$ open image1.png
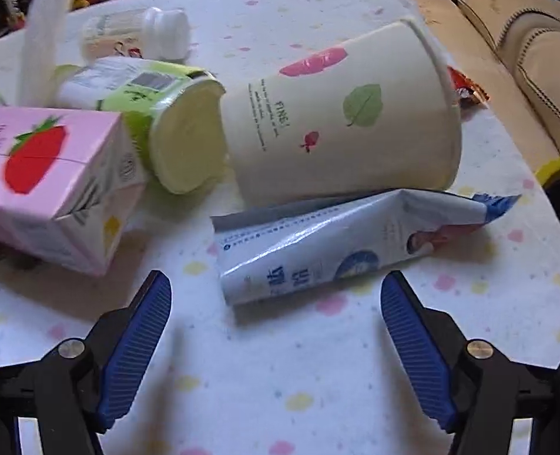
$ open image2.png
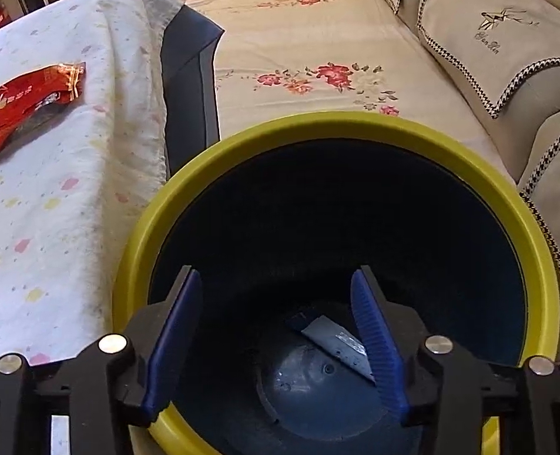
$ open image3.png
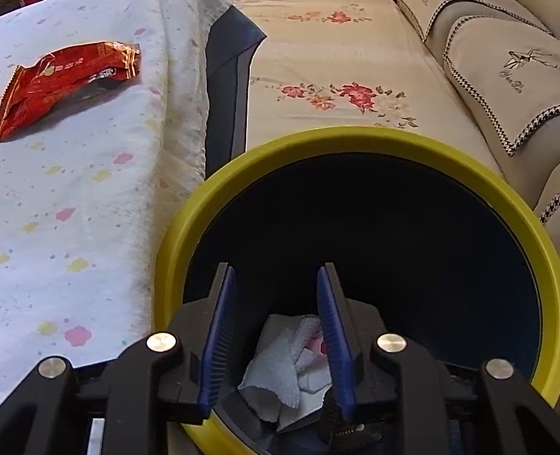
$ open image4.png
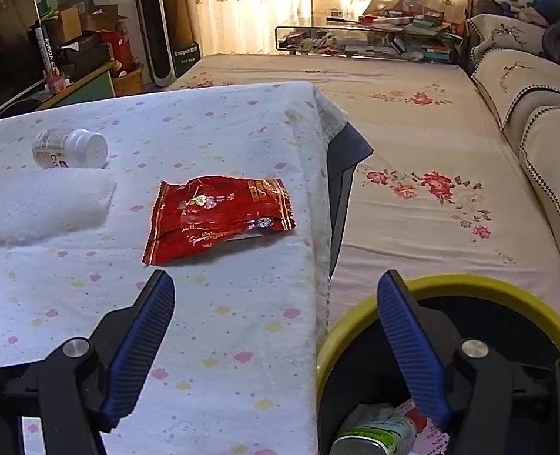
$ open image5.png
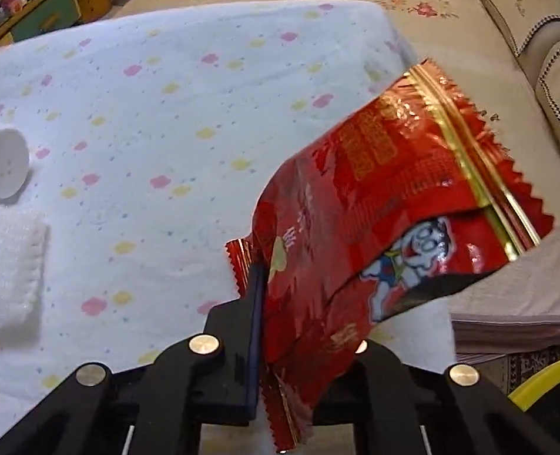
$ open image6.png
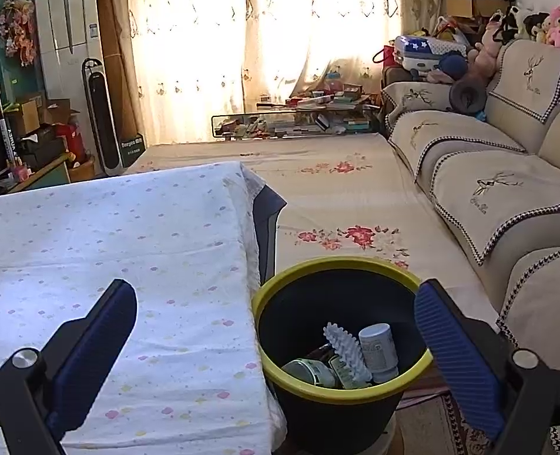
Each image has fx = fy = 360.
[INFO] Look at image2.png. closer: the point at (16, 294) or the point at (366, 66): the point at (16, 294)
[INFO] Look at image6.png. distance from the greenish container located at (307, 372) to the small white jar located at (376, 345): 112 mm
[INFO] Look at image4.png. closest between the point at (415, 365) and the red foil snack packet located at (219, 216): the point at (415, 365)
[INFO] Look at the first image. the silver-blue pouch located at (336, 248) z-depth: 128 mm
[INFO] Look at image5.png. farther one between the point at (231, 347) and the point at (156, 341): the point at (156, 341)
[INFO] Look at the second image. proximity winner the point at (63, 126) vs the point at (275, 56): the point at (63, 126)
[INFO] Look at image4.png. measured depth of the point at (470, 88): 1694 mm
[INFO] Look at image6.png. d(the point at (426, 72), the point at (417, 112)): 422 mm
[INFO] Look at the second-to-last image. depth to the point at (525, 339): 679 mm
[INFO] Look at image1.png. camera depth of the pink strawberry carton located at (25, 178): 98 mm
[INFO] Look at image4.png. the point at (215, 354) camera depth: 195 mm
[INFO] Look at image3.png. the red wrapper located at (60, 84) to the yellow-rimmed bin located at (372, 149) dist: 210 mm
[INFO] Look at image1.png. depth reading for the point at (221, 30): 275 mm
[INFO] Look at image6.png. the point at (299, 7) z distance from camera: 2448 mm
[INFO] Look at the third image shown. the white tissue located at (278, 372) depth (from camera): 317 mm
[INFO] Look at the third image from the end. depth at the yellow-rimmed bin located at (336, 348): 242 mm
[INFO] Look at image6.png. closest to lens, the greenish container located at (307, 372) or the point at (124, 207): the greenish container located at (307, 372)
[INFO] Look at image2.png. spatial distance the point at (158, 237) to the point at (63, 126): 88 mm
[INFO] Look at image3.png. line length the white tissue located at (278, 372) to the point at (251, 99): 920 mm
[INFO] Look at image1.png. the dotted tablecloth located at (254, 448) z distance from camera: 108 mm
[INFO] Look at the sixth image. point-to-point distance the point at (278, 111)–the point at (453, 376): 2730 mm
